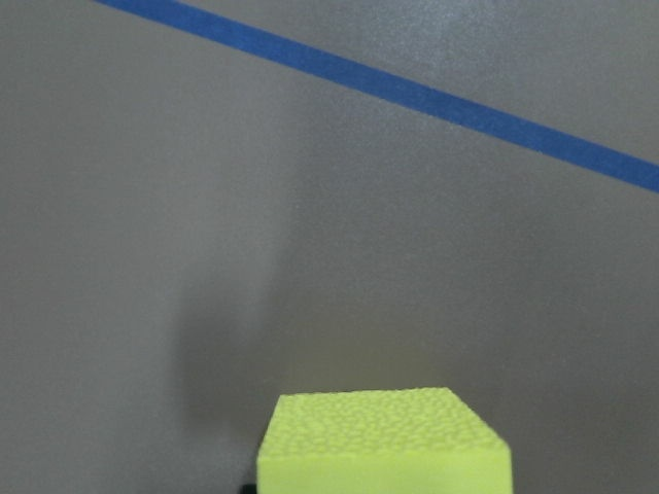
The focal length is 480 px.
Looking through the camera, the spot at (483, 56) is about 17.8 centimetres away.
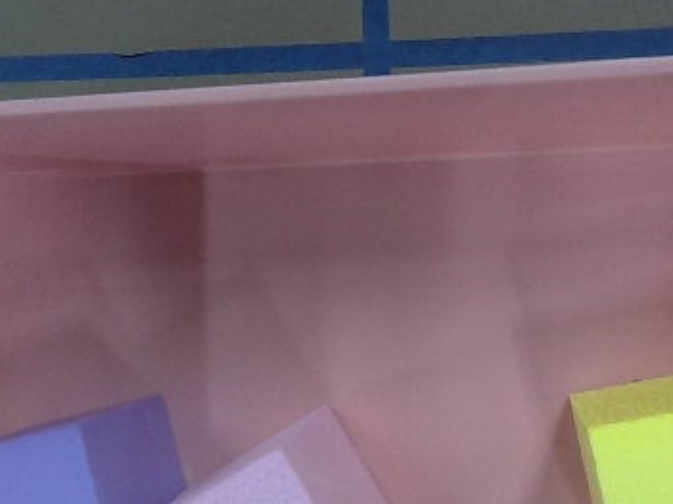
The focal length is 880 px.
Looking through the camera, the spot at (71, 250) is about 34.8 centimetres away.
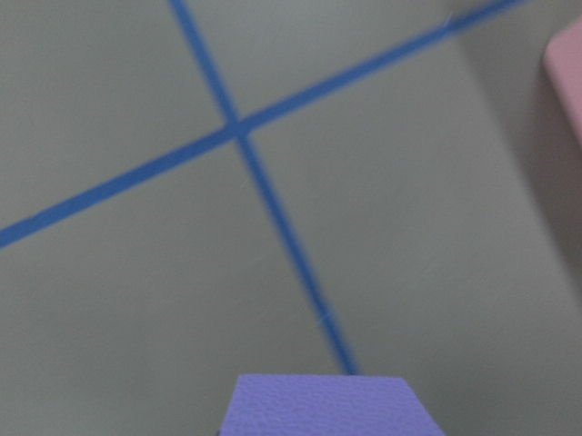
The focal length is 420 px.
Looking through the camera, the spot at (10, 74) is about 26.4 centimetres away.
